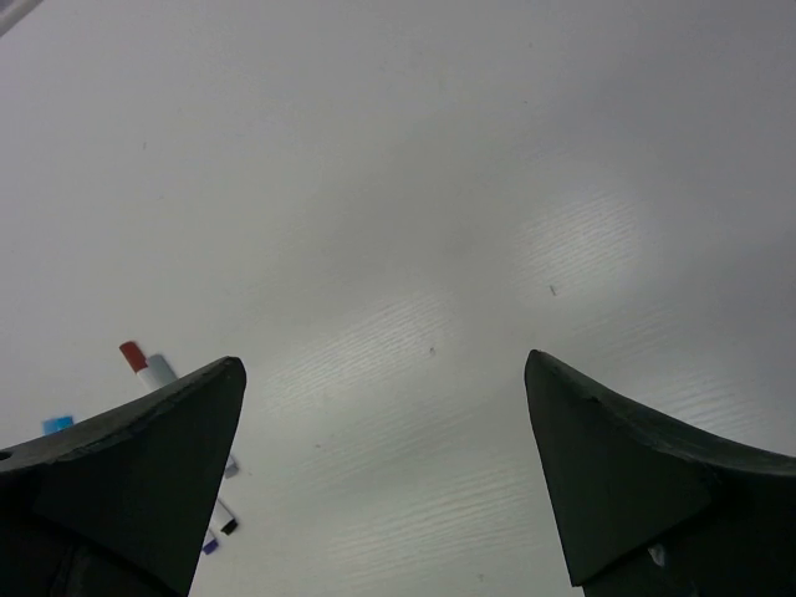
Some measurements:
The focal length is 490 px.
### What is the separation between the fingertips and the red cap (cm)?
35.2

